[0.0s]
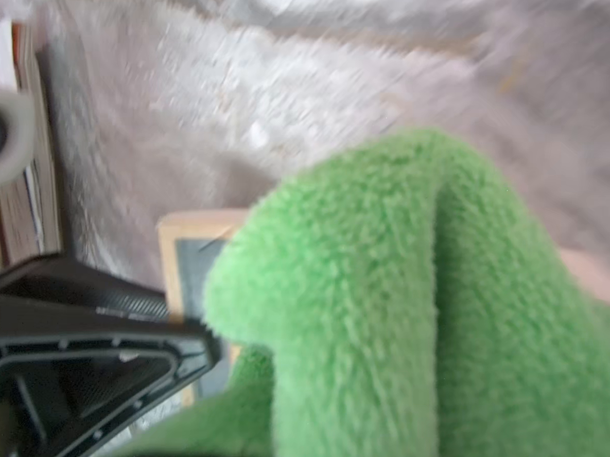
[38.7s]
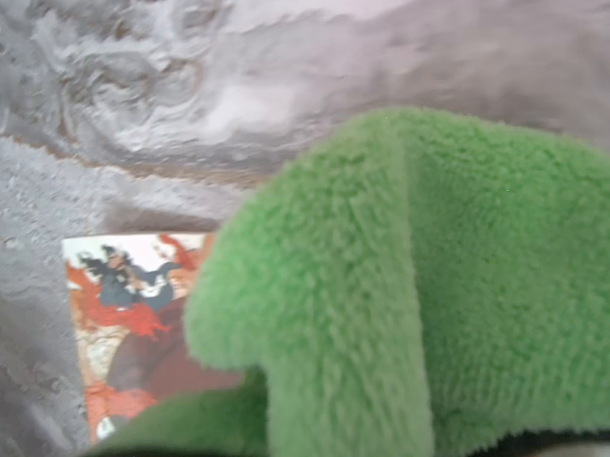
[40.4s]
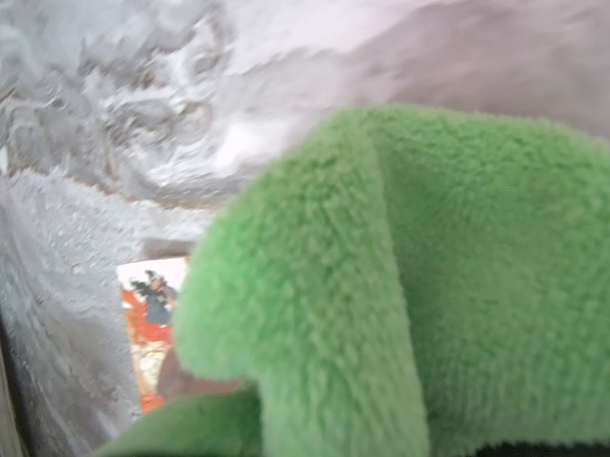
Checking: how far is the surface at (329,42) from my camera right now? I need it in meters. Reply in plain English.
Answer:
The distance from the camera to the surface at (329,42) is 0.101 m.
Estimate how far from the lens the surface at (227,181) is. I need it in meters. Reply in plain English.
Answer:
In camera coordinates, the surface at (227,181) has a depth of 0.137 m.
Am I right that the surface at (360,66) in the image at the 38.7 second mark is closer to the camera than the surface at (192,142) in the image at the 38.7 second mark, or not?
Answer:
Yes
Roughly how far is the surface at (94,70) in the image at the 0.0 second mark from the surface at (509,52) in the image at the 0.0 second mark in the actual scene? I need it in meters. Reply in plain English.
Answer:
The direct distance between the surface at (94,70) in the image at the 0.0 second mark and the surface at (509,52) in the image at the 0.0 second mark works out to 0.253 m.
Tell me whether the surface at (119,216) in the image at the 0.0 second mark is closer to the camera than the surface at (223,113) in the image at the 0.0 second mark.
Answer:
No
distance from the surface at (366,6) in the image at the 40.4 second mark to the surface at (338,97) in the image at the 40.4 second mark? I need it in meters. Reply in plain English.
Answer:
The straight-line distance between the surface at (366,6) in the image at the 40.4 second mark and the surface at (338,97) in the image at the 40.4 second mark is 0.024 m.
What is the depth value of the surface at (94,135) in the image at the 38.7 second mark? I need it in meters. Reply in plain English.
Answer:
The surface at (94,135) in the image at the 38.7 second mark lies at roughly 0.156 m from the camera.
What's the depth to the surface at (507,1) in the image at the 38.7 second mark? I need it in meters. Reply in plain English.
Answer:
The range from the camera to the surface at (507,1) in the image at the 38.7 second mark is 0.078 m.
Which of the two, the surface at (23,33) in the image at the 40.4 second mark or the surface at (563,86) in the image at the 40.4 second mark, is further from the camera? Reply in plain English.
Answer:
Checking the surface at (23,33) in the image at the 40.4 second mark against the surface at (563,86) in the image at the 40.4 second mark, the farther from the camera turns out to be the surface at (23,33) in the image at the 40.4 second mark.
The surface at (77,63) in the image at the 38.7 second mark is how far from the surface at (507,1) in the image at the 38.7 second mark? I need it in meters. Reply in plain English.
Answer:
From the surface at (507,1) in the image at the 38.7 second mark to the surface at (77,63) in the image at the 38.7 second mark it is 0.165 m.
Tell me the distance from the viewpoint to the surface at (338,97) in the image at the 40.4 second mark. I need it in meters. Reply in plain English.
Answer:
The camera sees the surface at (338,97) in the image at the 40.4 second mark at a depth of 0.102 m.
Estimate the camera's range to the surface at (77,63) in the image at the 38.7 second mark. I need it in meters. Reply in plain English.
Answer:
From where the picture was taken, the surface at (77,63) in the image at the 38.7 second mark is about 0.154 m away.
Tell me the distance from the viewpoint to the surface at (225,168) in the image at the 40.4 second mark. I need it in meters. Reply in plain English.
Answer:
The range from the camera to the surface at (225,168) in the image at the 40.4 second mark is 0.136 m.
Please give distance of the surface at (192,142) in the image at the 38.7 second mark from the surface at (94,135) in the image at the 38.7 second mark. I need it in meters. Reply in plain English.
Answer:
Going straight from the surface at (192,142) in the image at the 38.7 second mark to the surface at (94,135) in the image at the 38.7 second mark covers 0.053 m.
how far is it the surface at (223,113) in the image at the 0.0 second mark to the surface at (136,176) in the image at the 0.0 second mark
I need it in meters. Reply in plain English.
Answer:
A straight line from the surface at (223,113) in the image at the 0.0 second mark to the surface at (136,176) in the image at the 0.0 second mark would be 0.091 m long.
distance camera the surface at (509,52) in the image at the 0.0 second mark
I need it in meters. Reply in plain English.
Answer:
From the look of it, the surface at (509,52) in the image at the 0.0 second mark is 0.082 m from the camera.
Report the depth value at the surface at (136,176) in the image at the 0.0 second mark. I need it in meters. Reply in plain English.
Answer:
The range from the camera to the surface at (136,176) in the image at the 0.0 second mark is 0.221 m.
